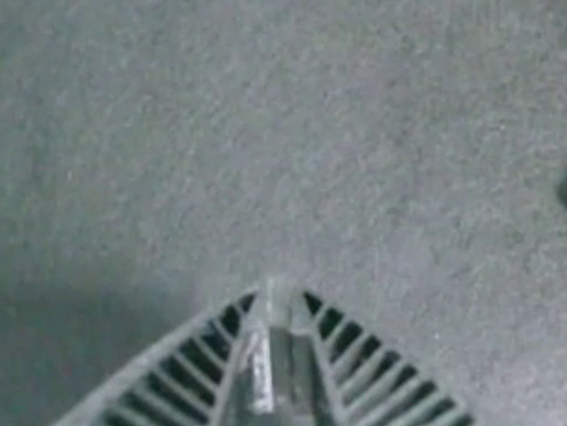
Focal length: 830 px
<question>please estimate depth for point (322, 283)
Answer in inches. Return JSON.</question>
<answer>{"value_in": 9.9}</answer>
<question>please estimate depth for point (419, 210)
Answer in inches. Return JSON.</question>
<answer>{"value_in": 9.9}</answer>
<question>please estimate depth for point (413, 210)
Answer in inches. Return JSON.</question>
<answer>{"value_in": 9.9}</answer>
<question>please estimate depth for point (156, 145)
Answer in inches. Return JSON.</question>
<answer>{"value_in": 10.0}</answer>
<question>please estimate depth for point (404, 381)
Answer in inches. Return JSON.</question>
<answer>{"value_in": 4.2}</answer>
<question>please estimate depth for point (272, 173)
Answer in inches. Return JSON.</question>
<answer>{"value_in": 9.9}</answer>
